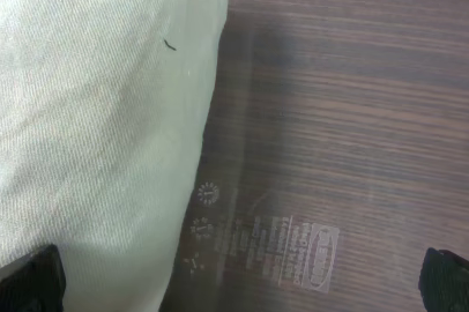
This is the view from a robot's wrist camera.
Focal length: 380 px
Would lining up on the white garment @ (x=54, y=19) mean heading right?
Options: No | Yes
No
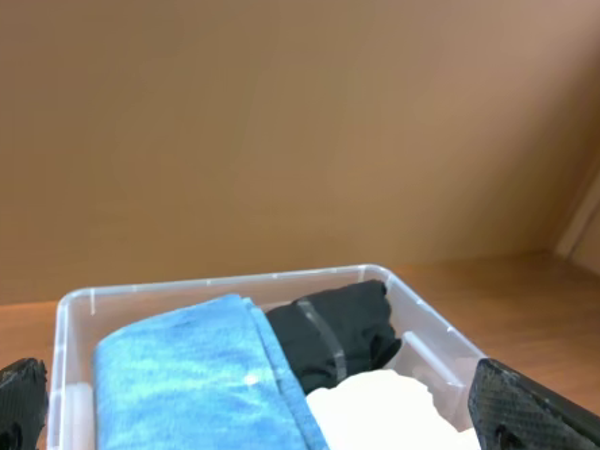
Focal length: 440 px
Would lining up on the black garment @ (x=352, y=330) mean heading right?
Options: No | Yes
Yes
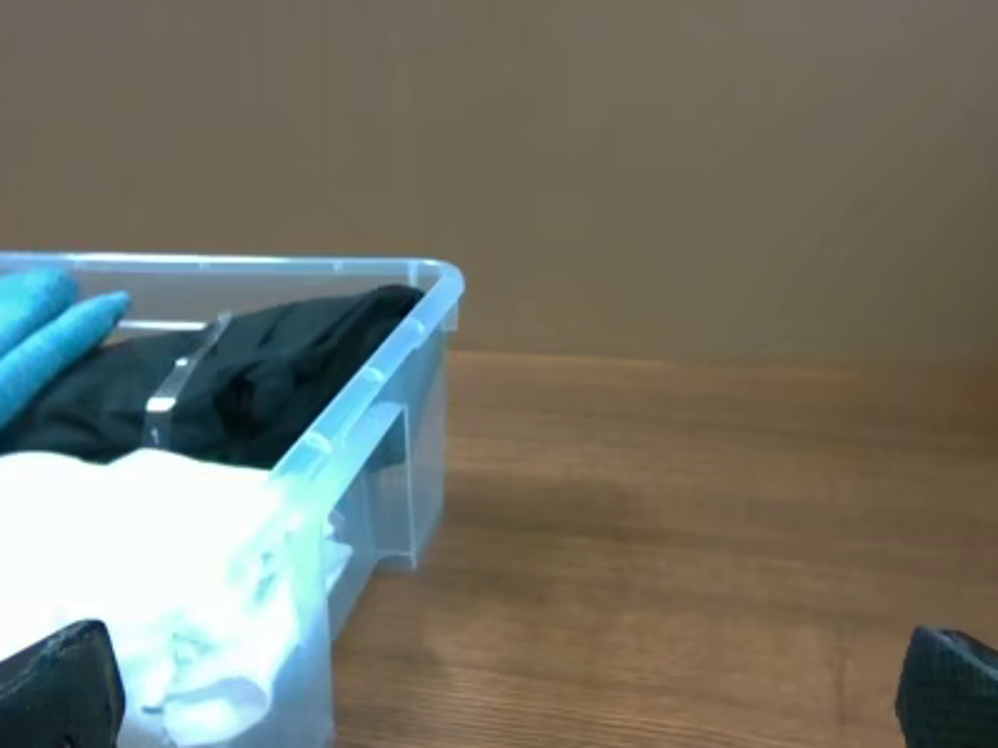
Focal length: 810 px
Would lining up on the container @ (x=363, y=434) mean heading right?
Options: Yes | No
No
